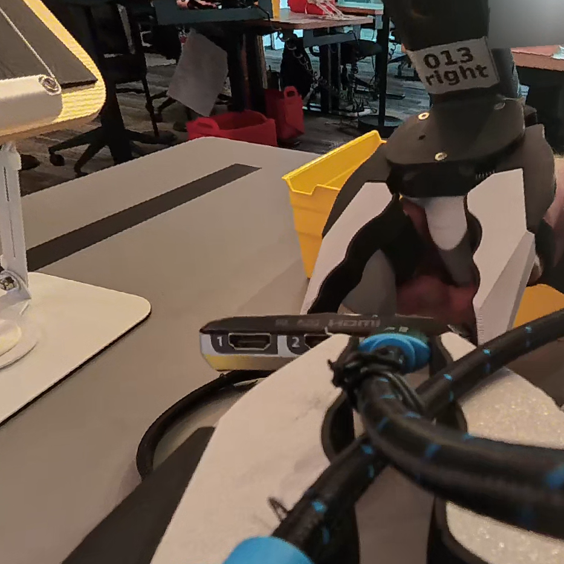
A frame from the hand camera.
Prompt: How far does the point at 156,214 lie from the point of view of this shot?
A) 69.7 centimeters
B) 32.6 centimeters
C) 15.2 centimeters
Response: A

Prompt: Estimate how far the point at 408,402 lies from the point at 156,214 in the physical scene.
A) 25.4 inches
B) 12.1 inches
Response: A

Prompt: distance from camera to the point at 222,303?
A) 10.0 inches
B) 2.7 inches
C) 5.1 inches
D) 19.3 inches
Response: D

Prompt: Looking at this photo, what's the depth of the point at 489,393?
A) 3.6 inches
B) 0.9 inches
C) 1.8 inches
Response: A

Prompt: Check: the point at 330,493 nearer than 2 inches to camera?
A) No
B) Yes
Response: A

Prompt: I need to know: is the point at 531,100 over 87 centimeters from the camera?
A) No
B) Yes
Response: B

